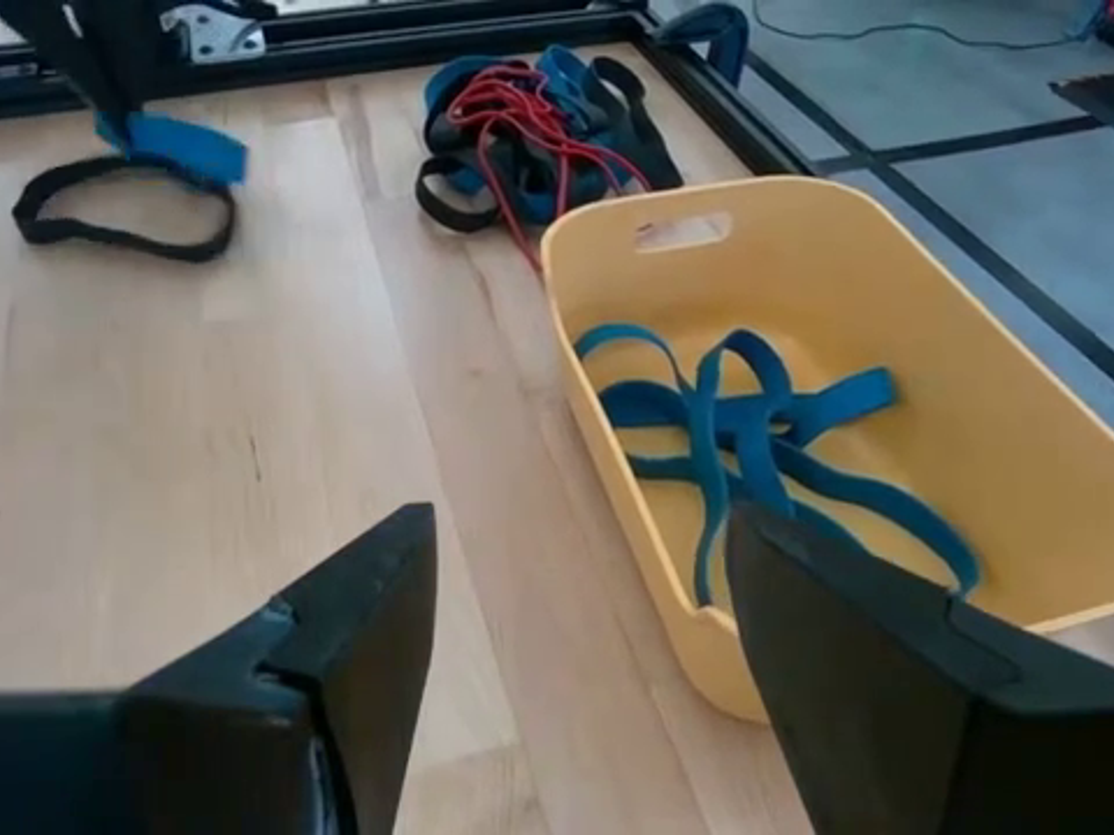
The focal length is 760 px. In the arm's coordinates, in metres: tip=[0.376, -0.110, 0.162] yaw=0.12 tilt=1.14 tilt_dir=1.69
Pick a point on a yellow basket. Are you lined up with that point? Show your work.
Yellow basket: pixel (1059, 465)
Spot straight below the gripper: below the image
Error right in the image ~ 0.172 m
Error up in the image ~ 0.096 m
Image right, in the arm's axes = (cos(yaw), sin(yaw)) = (cos(0.12), sin(0.12)) = (0.993, 0.120)
Image up, in the arm's axes = (-sin(yaw), cos(yaw)) = (-0.120, 0.993)
Move = error right * image right + error up * image up = 0.172 * (0.993, 0.120) + 0.096 * (-0.120, 0.993) = (0.159, 0.116) m
Target = tip + move = (0.376, -0.110) + (0.159, 0.116) = (0.535, 0.006) m
Length of the move = sqrt(0.159**2 + 0.116**2) = 0.197 m
Lined up (within 0.02 m)? 0.197 >= 0.02, so no
